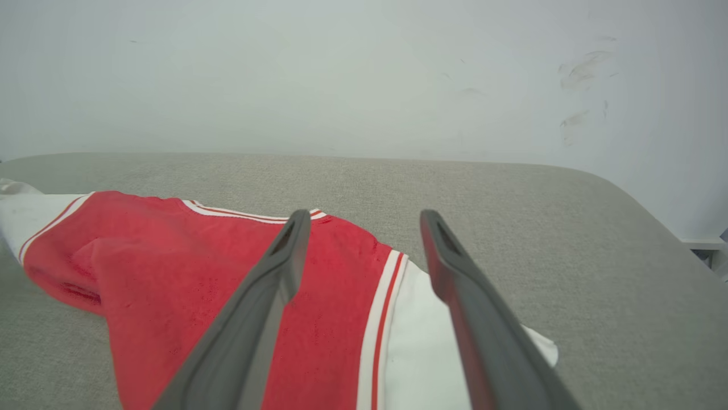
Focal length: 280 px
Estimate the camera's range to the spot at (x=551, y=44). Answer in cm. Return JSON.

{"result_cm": 45.6}

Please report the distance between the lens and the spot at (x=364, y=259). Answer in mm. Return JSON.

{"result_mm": 244}

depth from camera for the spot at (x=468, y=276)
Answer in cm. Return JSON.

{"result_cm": 7.8}

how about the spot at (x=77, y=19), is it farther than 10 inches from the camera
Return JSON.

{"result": true}

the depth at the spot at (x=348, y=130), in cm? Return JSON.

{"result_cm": 57.8}

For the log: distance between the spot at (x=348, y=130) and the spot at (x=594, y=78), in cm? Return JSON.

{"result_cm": 46.0}

